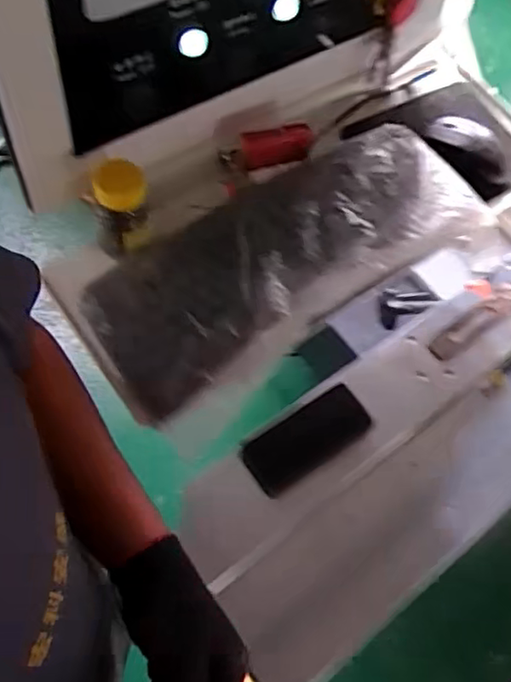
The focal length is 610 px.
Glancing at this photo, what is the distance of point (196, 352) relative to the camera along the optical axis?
592 millimetres

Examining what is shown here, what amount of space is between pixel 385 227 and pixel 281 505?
33.0cm

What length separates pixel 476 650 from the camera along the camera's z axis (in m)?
1.528

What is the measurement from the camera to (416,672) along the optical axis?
5.051 ft

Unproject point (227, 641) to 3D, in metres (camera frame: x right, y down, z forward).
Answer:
(-0.020, 0.221, 0.444)

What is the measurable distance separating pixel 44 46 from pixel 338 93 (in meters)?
0.385

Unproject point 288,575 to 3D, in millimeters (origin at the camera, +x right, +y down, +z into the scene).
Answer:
(36, 256, 662)

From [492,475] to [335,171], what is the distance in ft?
1.390

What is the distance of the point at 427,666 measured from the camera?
155.0cm

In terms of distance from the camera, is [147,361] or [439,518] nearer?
[147,361]

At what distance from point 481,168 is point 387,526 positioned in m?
0.447

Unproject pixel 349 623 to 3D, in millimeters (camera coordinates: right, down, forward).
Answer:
(101, 303, 648)

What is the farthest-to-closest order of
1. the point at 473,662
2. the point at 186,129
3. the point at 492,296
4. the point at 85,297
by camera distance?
the point at 473,662, the point at 492,296, the point at 186,129, the point at 85,297

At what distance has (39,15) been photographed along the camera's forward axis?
20.01 inches

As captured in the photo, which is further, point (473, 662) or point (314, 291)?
point (473, 662)

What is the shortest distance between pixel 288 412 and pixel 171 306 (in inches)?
8.50

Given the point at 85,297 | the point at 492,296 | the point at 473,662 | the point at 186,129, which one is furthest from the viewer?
the point at 473,662

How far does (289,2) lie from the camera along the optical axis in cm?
60.2

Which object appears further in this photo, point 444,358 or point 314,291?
point 444,358

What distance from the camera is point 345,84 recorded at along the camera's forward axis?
777 millimetres

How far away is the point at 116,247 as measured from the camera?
613 millimetres

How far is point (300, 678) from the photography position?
0.618m

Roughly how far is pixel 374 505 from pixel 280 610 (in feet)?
0.529
